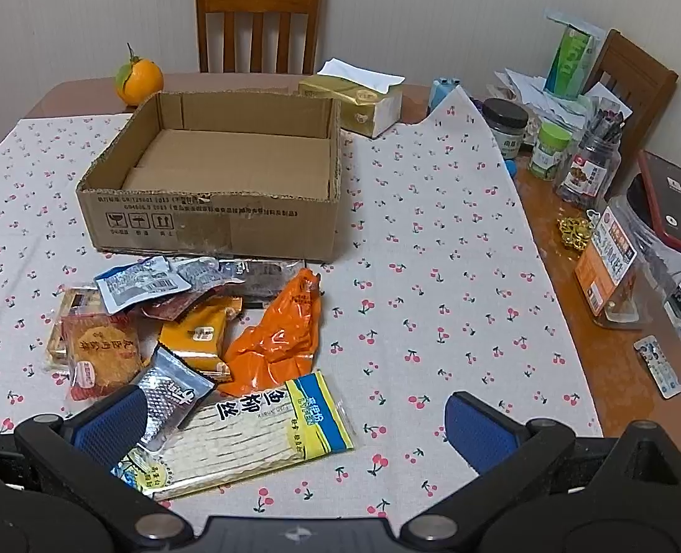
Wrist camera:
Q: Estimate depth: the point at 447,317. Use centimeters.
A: 42.9 cm
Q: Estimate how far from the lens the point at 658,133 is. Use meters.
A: 1.118 m
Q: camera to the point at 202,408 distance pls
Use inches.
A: 12.7 in
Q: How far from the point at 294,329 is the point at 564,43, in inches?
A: 48.2 in
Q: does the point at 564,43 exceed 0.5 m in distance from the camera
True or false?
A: true
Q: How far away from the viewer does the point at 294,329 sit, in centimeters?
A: 37.1 cm
